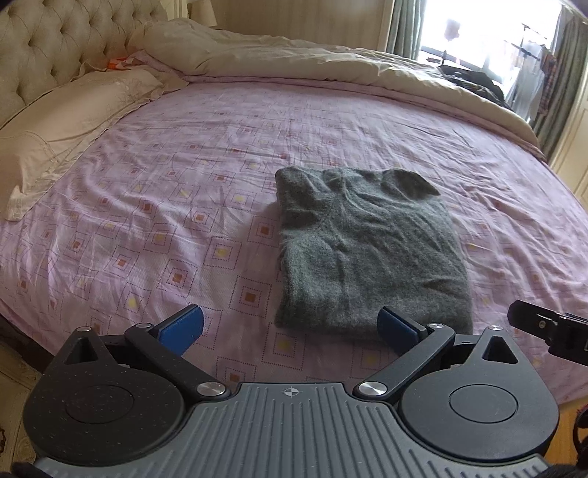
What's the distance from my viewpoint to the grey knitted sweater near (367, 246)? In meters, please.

Estimated at 0.259 m.

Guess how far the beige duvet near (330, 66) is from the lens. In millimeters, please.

The camera is 751 mm from the beige duvet near (330, 66).

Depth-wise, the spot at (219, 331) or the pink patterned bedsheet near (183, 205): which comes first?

It's the spot at (219, 331).

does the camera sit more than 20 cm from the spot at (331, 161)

Yes

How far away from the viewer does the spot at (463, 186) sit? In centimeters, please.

About 42.6 cm.

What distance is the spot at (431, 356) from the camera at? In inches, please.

Its depth is about 2.8 in.

